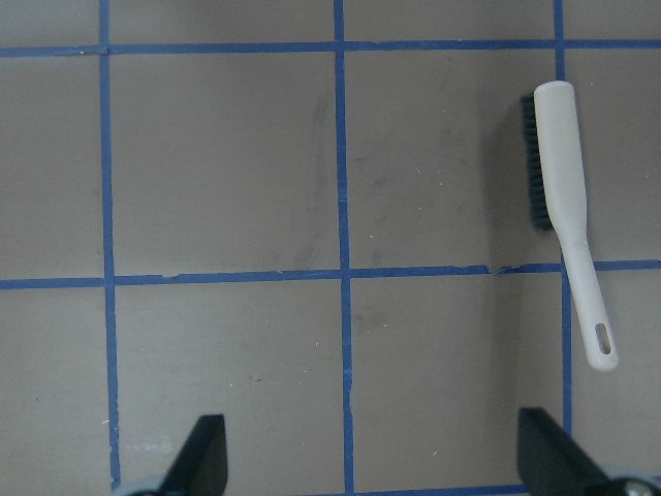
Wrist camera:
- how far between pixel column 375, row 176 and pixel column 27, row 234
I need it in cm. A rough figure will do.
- 36 cm.
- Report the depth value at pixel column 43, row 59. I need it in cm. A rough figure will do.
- 48 cm.
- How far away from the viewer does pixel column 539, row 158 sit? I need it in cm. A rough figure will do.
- 50 cm.
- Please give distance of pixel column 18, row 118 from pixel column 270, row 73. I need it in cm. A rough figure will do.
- 26 cm.
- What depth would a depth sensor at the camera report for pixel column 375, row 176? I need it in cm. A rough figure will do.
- 50 cm.
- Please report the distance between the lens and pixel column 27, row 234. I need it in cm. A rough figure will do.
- 49 cm.
